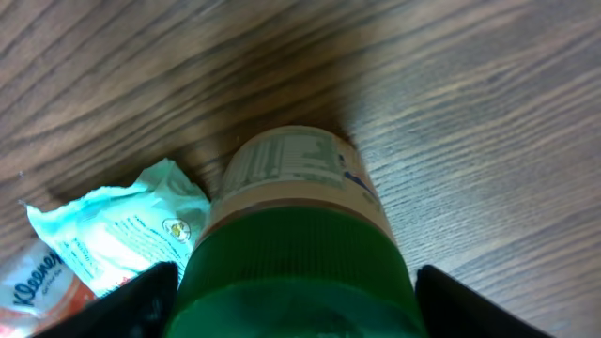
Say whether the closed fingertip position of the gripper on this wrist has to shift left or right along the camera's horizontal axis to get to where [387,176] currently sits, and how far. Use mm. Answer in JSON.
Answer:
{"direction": "right", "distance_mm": 43}

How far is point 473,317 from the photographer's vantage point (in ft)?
0.21

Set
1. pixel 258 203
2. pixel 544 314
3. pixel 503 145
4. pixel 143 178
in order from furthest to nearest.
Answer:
pixel 544 314
pixel 503 145
pixel 143 178
pixel 258 203

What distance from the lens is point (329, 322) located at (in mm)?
63

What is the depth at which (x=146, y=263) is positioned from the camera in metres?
0.14

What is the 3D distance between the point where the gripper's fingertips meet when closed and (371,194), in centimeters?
3.6

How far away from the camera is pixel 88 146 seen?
13.8 cm

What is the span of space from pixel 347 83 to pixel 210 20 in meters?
0.06

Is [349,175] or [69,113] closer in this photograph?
[349,175]

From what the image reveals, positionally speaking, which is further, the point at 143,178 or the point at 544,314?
the point at 544,314

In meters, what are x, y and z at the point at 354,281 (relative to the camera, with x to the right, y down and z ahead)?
(0.012, 0.023, 0.062)

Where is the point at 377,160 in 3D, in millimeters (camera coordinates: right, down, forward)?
(37, -4, 141)

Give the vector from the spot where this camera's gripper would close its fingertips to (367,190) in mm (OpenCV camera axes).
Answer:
(23, -27, 6)

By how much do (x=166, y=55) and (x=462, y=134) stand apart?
0.424ft

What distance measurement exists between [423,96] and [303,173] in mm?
70

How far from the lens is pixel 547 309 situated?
0.626ft

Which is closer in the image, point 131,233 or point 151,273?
point 151,273

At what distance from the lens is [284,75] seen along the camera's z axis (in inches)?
4.84

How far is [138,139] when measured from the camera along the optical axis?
0.447 feet

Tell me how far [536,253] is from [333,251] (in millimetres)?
165

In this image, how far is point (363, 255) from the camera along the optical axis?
0.226 ft

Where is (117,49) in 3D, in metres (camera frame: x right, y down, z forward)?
(-0.070, -0.046, 0.118)

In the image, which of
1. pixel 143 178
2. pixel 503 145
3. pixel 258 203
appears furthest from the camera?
pixel 503 145

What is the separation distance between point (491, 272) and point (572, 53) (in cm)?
12.0

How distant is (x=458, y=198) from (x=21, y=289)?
0.20m

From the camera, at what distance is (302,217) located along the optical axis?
0.239 ft

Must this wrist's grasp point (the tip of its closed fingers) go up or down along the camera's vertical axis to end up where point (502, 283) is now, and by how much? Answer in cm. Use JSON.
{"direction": "down", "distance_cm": 3.4}
